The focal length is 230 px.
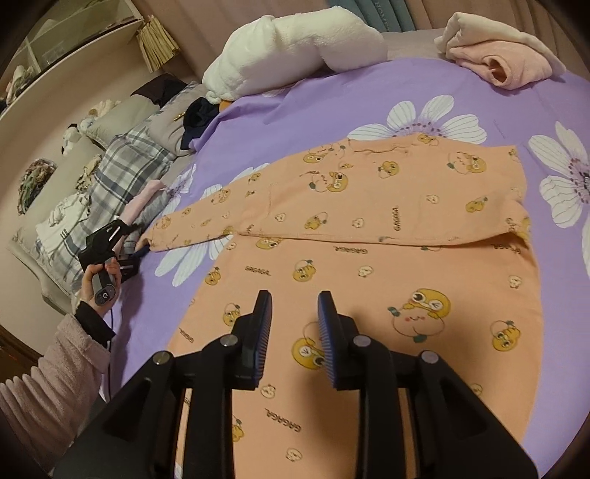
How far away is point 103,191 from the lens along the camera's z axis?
0.613m

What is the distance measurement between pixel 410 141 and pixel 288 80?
0.349 meters

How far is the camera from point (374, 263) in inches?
7.35

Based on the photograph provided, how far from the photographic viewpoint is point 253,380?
0.066 metres

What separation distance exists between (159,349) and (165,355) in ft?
0.780

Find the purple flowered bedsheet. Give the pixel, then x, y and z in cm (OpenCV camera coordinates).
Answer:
(332,107), at (7.4, -26.7, 39.2)

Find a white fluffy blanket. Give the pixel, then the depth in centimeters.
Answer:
(295,48), 33.7 centimeters

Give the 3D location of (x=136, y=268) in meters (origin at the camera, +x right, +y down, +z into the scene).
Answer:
(-0.342, 0.060, 0.400)

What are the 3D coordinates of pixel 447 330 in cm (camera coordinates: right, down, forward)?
(10.7, 6.3, 12.3)

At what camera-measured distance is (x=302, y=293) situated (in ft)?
0.653

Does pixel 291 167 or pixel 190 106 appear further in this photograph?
pixel 190 106

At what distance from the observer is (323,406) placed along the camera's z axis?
13.0 centimetres

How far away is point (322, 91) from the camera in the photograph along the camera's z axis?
402 mm

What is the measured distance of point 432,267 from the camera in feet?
0.519

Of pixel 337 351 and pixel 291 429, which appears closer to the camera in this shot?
pixel 337 351

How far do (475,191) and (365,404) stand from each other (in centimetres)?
22.9

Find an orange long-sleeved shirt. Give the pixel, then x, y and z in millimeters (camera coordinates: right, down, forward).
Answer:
[369, 258], at (65, 15, 192)

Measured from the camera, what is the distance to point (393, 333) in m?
0.143
